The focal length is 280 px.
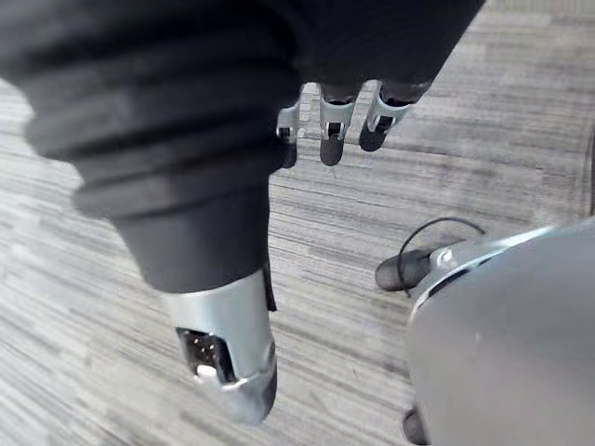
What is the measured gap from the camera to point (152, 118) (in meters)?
0.050

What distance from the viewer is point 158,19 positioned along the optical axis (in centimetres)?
4.4

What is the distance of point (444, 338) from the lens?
0.124m

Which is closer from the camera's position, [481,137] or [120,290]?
[481,137]

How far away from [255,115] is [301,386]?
0.713m

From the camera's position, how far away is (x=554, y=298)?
0.098 meters

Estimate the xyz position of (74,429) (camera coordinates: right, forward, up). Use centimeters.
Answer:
(-74.5, 97.9, -68.9)

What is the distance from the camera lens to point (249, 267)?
69 mm

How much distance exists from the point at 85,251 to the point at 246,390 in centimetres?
116.2

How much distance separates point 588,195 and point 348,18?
65.7 centimetres

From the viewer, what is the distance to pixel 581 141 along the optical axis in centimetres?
48.5

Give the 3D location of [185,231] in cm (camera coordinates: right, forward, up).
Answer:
(-2.2, 6.0, 0.0)

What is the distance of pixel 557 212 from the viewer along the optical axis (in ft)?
1.626

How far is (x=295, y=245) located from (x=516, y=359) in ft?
1.945

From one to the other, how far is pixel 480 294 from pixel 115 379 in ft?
3.597

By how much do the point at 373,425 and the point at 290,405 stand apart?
0.188 meters

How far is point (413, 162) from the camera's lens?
591 millimetres

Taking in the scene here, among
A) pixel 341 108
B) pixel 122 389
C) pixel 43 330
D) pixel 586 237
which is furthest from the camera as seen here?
pixel 43 330

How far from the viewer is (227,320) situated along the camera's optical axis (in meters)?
0.069

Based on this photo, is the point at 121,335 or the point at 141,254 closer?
the point at 141,254

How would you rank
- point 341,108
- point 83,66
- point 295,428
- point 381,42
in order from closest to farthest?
point 83,66 → point 381,42 → point 341,108 → point 295,428

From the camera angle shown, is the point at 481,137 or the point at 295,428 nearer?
the point at 481,137

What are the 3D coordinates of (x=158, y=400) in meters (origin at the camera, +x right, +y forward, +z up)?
(-0.376, 0.824, -0.486)
